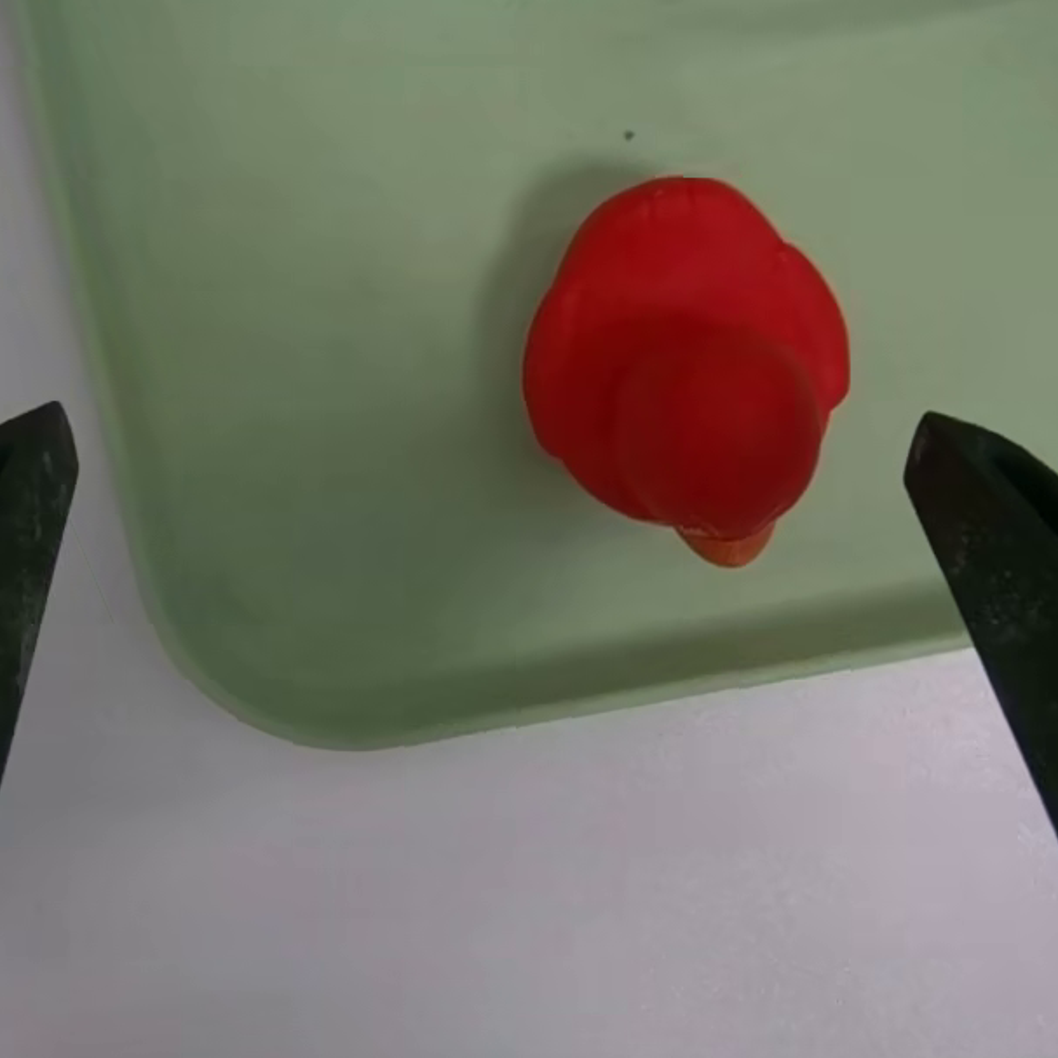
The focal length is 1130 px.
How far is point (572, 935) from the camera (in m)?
0.193
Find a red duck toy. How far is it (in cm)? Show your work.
Location: (684, 365)
Edge pixels: (552, 284), (826, 429)
Apparent size = √((826 - 552)² + (429 - 284)²) = 310 px
True size ≈ 4.2 cm
Distance from the camera = focal length × true size / apparent size = 1130 × 4.2 / 310 = 15.3 cm
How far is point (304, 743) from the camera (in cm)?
18.5
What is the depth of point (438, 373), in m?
0.180
